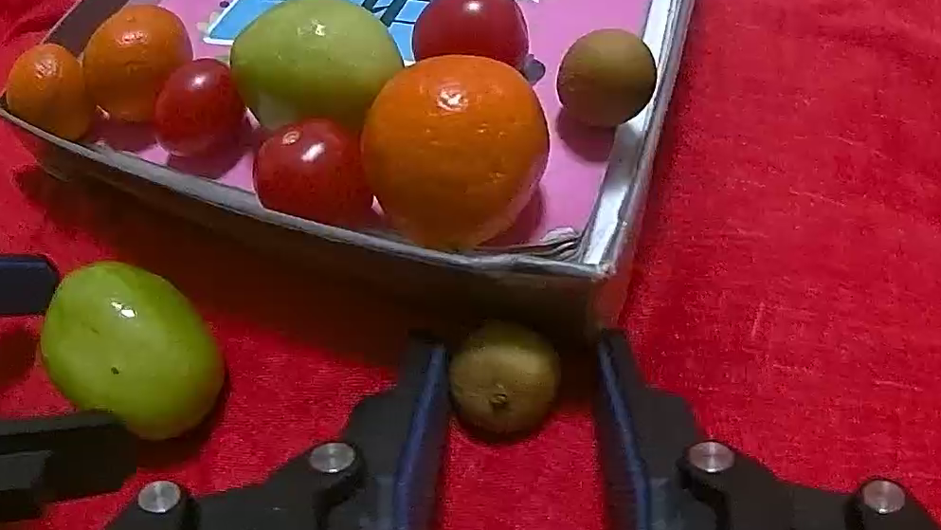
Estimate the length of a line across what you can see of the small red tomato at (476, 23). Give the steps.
Actual size ≈ 2.9 cm
Endpoints: (418, 19), (526, 28)
Size in the image = sqrt((526 - 418)^2 + (28 - 19)^2) = 108 px
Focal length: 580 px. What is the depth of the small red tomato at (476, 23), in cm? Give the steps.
Distance = focal length * actual size / size in the image = 580 * 2.9 / 108 = 15.6 cm
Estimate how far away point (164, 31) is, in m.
0.156
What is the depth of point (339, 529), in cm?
6.6
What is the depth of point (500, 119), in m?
0.113
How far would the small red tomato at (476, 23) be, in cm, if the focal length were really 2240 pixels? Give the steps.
Distance = focal length * actual size / size in the image = 2240 * 2.9 / 108 = 60.1 cm
